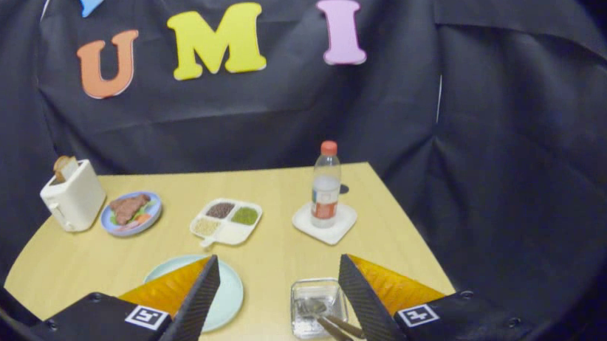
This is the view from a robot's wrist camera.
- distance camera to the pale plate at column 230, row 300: 35 centimeters
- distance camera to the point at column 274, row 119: 85 centimeters
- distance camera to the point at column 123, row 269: 37 centimeters
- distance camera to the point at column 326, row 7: 67 centimeters
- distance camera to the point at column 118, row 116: 72 centimeters
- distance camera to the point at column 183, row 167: 87 centimeters
